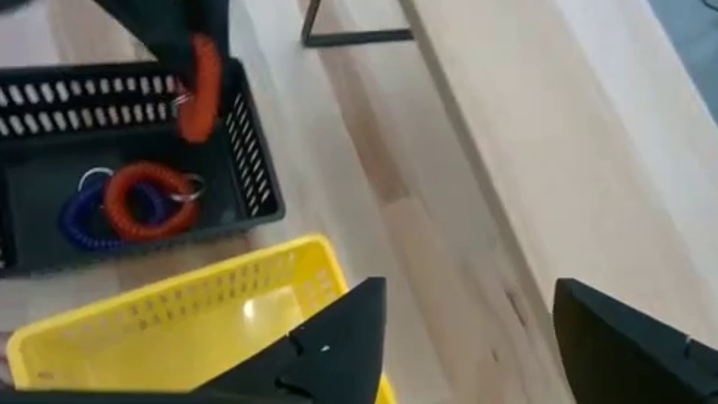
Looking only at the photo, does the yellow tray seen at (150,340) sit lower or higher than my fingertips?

lower

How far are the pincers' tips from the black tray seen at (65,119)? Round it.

12 in

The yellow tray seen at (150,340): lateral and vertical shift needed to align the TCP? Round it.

left 7 in and down 4 in

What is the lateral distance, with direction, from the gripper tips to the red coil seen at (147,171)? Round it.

left 7 in

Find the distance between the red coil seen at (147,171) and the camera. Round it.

12 in

